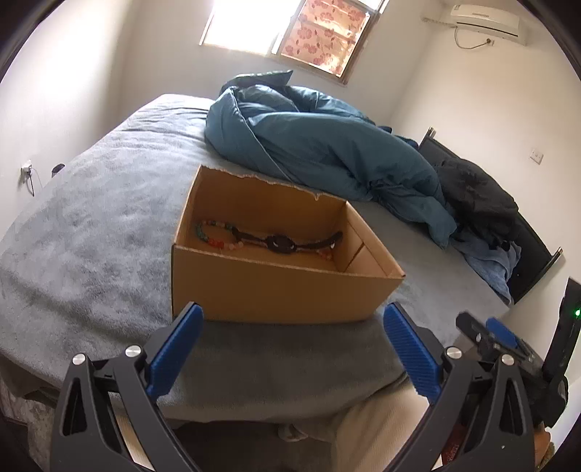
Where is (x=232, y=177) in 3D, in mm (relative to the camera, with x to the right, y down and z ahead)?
(-98, -115, 356)

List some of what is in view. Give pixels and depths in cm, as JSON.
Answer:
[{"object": "cardboard box", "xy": [275, 294], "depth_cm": 23.8}, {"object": "jewelry", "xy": [270, 241], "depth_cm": 40.3}]

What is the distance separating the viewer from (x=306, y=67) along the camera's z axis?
151.8 centimetres

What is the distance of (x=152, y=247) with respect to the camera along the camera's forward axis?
0.294m

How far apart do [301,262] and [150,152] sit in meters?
0.513

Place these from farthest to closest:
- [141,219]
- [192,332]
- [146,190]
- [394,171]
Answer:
[394,171], [146,190], [141,219], [192,332]

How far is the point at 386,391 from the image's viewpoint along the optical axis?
10.70 inches

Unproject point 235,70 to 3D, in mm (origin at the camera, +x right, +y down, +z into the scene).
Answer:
(-461, -1459, 1399)

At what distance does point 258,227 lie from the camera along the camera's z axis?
42.5 cm

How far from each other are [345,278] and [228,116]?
64.9 centimetres

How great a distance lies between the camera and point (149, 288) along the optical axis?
0.792ft

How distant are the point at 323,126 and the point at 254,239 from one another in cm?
45.4

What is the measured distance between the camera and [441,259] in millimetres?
709

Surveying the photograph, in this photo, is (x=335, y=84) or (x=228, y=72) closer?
(x=228, y=72)

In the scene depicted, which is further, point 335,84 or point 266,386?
point 335,84

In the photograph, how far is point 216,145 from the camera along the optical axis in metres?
0.663

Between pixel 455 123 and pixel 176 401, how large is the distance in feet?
6.871

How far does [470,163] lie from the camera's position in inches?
33.91
